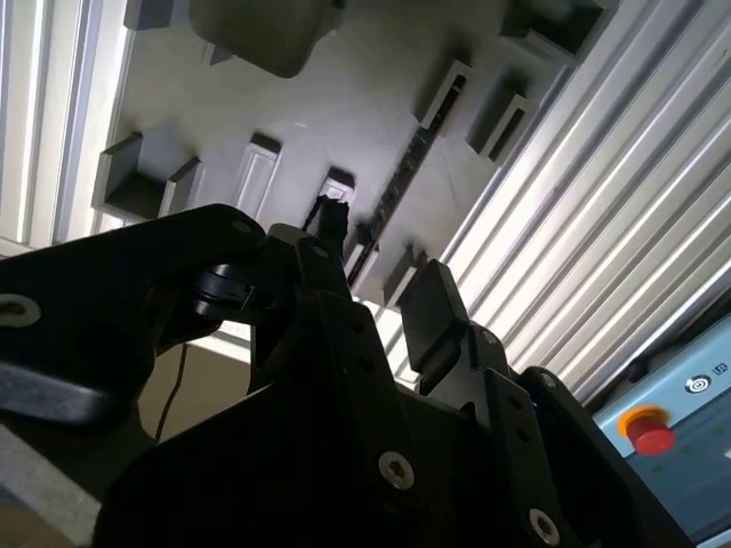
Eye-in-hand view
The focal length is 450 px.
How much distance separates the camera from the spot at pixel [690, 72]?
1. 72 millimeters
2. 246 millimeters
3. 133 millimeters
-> 2.
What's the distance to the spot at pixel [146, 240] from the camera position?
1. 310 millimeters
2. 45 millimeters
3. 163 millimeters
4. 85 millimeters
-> 4.
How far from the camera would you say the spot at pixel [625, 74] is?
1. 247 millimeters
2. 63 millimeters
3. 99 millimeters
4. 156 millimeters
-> 1.
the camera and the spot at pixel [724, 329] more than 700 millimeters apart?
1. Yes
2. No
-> 2.
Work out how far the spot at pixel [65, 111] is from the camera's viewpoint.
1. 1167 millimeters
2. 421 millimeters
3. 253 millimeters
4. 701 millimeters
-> 3.
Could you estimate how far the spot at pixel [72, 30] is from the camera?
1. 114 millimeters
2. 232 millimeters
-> 2.
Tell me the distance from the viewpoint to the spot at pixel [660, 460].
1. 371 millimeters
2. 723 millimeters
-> 1.
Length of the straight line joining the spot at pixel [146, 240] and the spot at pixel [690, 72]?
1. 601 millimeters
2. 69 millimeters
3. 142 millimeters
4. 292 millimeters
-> 4.
